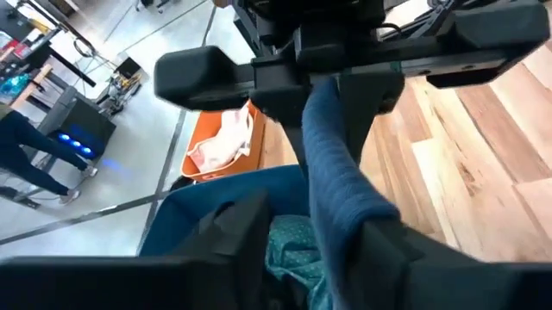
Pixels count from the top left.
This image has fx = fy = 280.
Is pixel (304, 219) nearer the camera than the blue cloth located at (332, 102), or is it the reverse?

The blue cloth located at (332, 102).

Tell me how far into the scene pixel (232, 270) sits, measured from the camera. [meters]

Approx. 0.05m.

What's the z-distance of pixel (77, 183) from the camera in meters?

Approx. 2.88m.

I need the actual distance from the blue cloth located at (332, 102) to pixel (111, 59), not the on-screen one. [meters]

Approx. 5.05m.

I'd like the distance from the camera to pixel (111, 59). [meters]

Approx. 4.22m.

